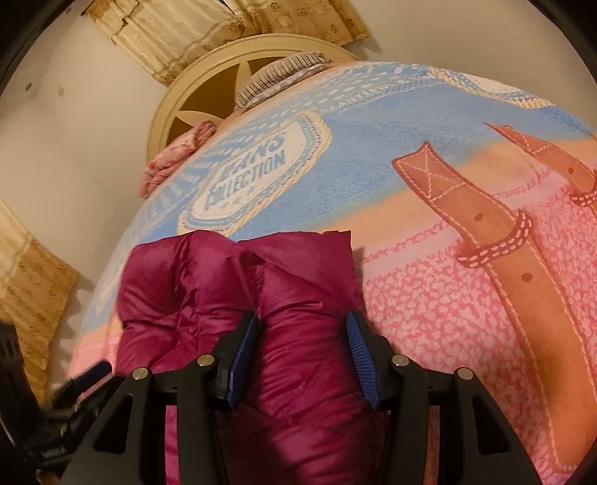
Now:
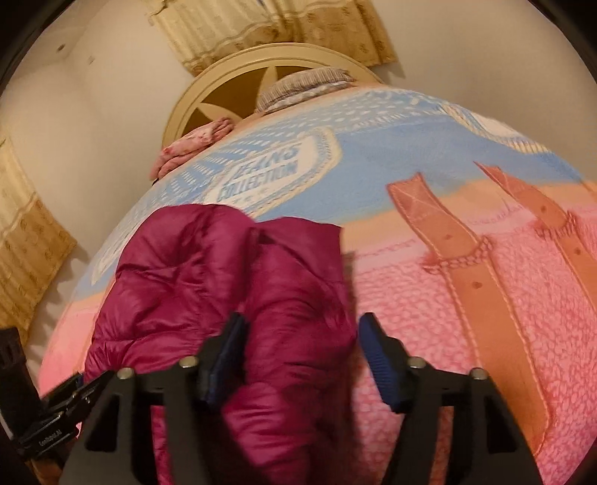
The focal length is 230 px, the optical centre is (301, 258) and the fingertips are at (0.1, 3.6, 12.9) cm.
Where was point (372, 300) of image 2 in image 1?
[403, 313]
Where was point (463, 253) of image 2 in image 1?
[502, 236]
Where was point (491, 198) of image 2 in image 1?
[515, 162]
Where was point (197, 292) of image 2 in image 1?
[194, 333]
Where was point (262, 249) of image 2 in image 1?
[257, 271]
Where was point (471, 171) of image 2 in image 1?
[483, 133]
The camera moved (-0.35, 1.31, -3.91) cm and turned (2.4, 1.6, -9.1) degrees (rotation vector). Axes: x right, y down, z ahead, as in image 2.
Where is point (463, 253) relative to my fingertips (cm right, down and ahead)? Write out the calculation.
In image 1: (502, 236)
Lens distortion: too large to triangulate
Estimated depth ≈ 13.8 cm
Right of the camera ≈ 11.9 cm
Down from the camera ≈ -0.3 cm
Offset = (right, down, depth) − fingertips = (11.9, -0.3, 13.8) − (0.1, 3.6, 12.9) = (11.8, -3.9, 0.9) cm
Would closing now pinch that exact spot? no
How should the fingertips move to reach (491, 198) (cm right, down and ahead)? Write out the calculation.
In image 1: (515, 162)
Lens distortion: too large to triangulate
Estimated depth ≈ 15.5 cm
Right of the camera ≈ 17.9 cm
Down from the camera ≈ -5.6 cm
Offset = (right, down, depth) − fingertips = (17.9, -5.6, 15.5) − (0.1, 3.6, 12.9) = (17.8, -9.2, 2.6) cm
Would closing now pinch that exact spot? no
